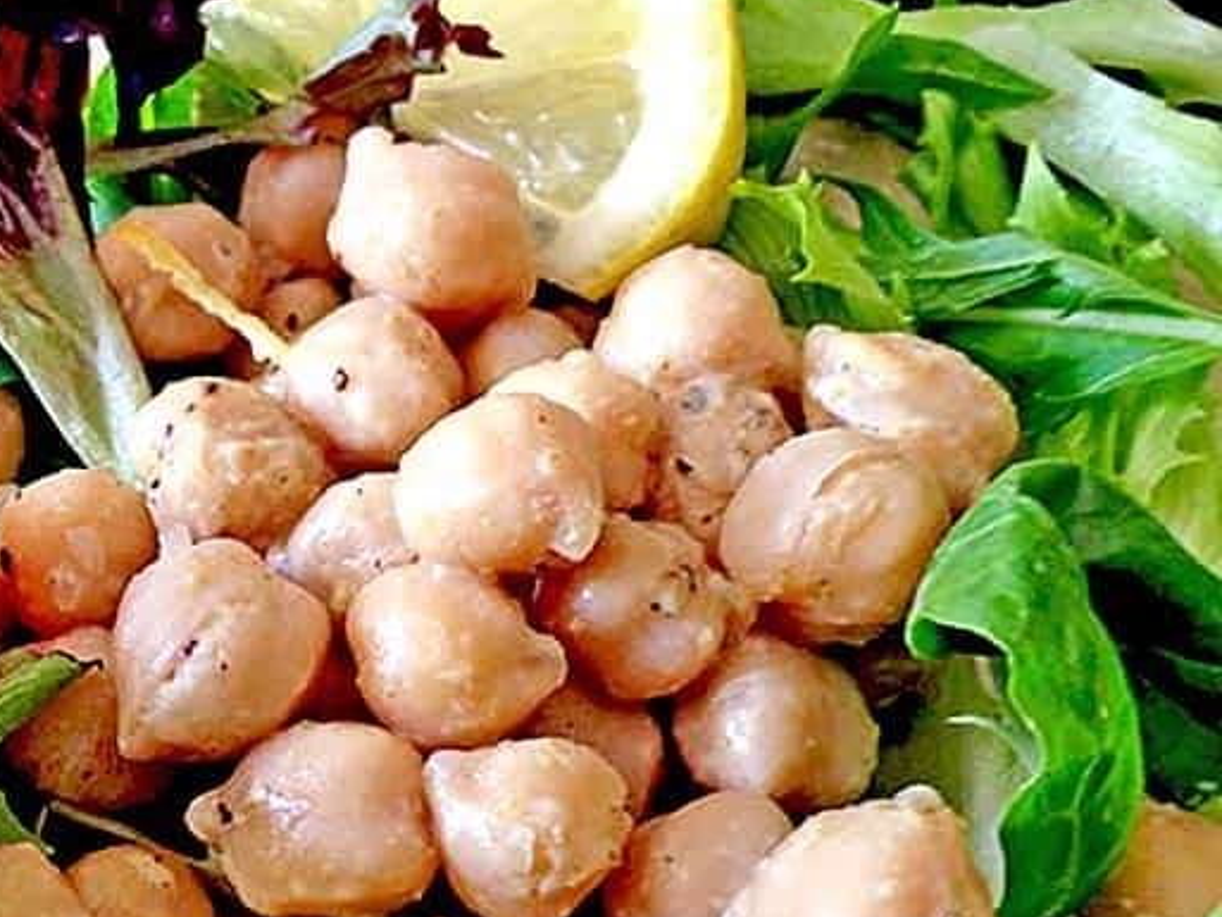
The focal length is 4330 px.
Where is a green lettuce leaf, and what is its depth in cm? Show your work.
Position in the image: (1039, 701)
Edge pixels: (996, 482), (1082, 901)
Apparent span = √((1082 − 996)² + (901 − 482)²) = 428 px
Real span ≈ 2.3 cm
Distance from the camera = focal length × real span / apparent span = 4330 × 2.3 / 428 = 23.3 cm
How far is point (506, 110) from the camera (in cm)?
28.4
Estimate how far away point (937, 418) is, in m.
0.25
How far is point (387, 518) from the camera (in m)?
0.25
